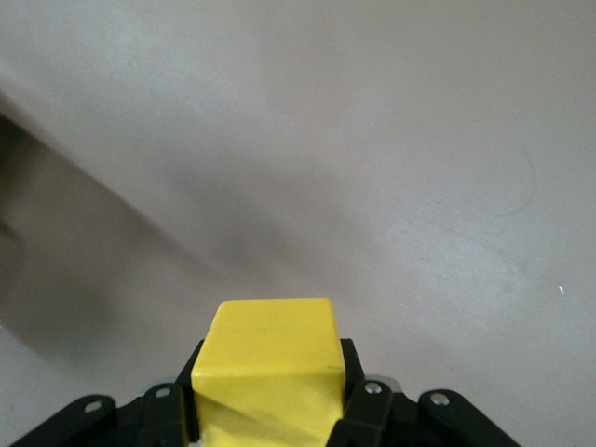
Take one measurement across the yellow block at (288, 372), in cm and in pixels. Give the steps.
Real span ≈ 4.8 cm
Opposite edges: (192, 372), (345, 372)
Apparent span = 345 − 192 = 153 px
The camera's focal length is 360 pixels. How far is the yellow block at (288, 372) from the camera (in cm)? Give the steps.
Distance from the camera = focal length × real span ÷ apparent span = 360 × 4.8 ÷ 153 = 11.3 cm
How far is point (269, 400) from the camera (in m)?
0.113
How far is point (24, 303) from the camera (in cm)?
34.2
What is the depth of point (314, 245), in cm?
30.7
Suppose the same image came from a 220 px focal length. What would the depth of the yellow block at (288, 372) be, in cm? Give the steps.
Distance from the camera = focal length × real span ÷ apparent span = 220 × 4.8 ÷ 153 = 6.9 cm
